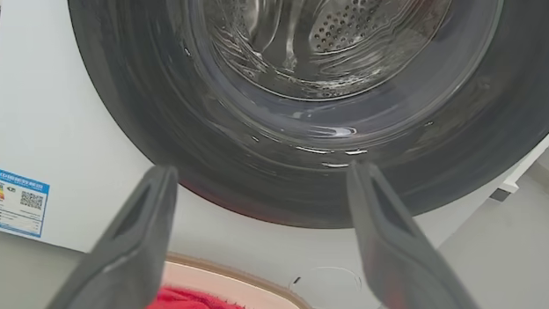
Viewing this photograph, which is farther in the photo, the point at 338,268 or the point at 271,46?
the point at 338,268

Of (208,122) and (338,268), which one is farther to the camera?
(338,268)

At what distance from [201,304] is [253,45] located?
1.046 feet

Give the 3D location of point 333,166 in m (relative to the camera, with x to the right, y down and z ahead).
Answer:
(0.067, 0.014, 0.494)

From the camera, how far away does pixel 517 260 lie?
1.154m

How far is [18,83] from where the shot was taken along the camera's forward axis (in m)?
0.459

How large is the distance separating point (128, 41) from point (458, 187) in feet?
1.247

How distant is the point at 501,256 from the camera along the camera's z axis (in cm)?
113.2

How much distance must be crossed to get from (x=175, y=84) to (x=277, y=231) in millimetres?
260

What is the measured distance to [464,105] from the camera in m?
0.447

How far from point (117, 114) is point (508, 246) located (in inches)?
44.97

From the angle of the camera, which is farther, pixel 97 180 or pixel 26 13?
pixel 97 180

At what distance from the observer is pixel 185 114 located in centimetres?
45.1

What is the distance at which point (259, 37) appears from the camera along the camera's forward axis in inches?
18.75

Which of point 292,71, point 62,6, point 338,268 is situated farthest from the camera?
point 338,268

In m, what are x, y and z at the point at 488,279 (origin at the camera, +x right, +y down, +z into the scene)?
(0.516, 0.302, 1.033)

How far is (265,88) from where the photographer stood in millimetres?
514

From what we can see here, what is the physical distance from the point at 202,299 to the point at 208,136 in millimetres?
219

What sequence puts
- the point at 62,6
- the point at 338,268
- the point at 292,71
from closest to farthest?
the point at 62,6 → the point at 292,71 → the point at 338,268

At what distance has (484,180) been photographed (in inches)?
18.62

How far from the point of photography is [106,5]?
1.248 ft

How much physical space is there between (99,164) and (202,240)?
17.5 centimetres

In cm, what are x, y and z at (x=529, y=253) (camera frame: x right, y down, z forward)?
(72.1, 28.0, 120.7)
